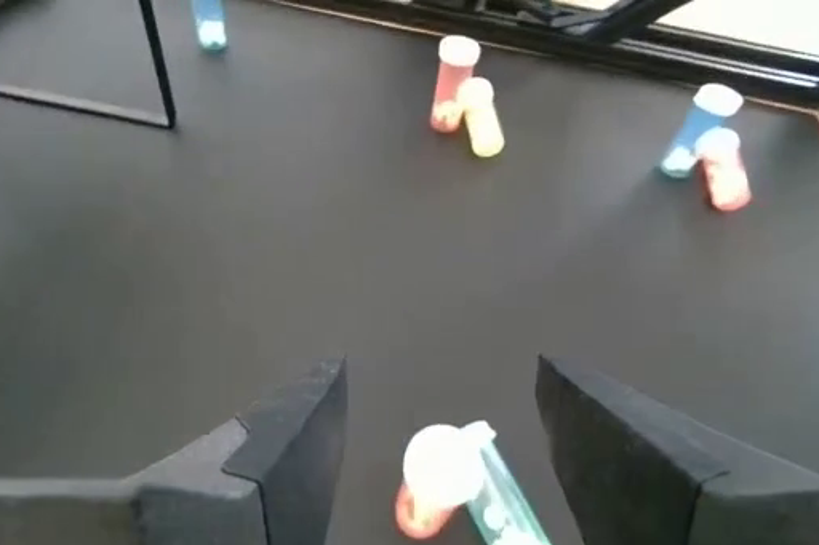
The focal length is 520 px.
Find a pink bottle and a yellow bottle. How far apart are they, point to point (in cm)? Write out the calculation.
Pink bottle: at (458, 48), depth ≈ 34.6 cm
Yellow bottle: at (475, 95), depth ≈ 37.5 cm
Gap across the image ≈ 2.6 cm
Depth gap = 37.5 - 34.6 = 2.9 cm
Total distance = sqrt(gap across the image^2 + depth gap^2) = sqrt(2.6^2 + 2.9^2) = 3.9 cm
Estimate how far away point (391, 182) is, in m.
0.348
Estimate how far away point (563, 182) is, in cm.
36.5
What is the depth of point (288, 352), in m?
0.263
